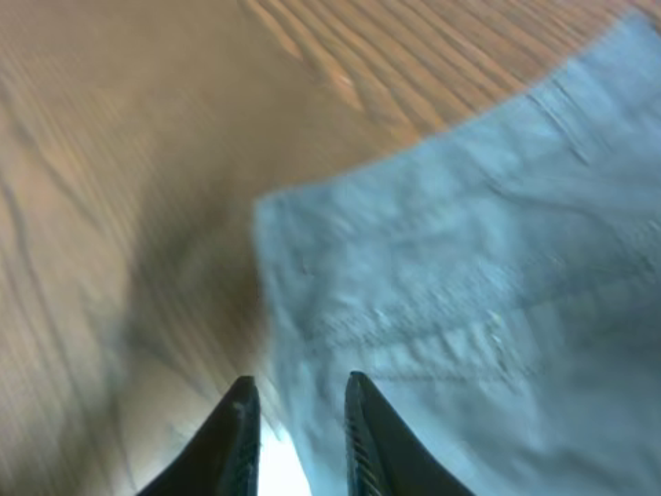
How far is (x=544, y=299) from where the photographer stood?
8.65 inches

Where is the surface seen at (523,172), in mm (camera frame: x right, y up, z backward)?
(98, 38, -235)

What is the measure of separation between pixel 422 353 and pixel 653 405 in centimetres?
9.7

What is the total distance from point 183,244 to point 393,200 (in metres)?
0.137

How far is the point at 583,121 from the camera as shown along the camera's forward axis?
0.232 meters

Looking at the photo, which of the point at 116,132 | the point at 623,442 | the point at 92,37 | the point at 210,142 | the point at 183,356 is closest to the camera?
the point at 623,442

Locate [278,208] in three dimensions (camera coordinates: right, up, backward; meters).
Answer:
(-0.032, 0.024, -0.271)

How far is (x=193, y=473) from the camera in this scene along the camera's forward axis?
0.059 m

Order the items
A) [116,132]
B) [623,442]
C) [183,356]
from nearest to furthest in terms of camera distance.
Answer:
[623,442]
[183,356]
[116,132]

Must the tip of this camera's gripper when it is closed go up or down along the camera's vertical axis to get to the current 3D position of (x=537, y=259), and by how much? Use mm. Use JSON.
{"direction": "up", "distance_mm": 29}

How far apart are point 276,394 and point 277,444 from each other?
0.085ft

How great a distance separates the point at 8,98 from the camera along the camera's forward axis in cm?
37.4

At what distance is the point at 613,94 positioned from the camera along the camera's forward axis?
23.1cm

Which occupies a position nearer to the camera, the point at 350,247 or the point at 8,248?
the point at 350,247

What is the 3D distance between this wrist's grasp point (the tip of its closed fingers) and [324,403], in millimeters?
152

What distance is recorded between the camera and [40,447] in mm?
286

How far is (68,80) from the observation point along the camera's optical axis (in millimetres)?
354

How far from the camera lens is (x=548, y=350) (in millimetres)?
215

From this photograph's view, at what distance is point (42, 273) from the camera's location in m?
0.317

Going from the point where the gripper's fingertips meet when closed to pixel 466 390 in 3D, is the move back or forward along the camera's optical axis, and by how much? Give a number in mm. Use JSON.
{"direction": "forward", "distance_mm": 126}

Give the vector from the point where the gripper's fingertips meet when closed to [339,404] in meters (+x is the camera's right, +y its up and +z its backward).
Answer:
(0.011, -0.048, -0.141)

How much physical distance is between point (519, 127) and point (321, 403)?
0.587ft

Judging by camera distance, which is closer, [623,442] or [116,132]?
[623,442]

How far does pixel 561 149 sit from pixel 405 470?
21.6cm

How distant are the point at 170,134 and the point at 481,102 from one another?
0.205m

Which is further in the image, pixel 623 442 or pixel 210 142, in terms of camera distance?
pixel 210 142

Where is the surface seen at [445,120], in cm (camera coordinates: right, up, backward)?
(6.3, 7.1, -25.3)
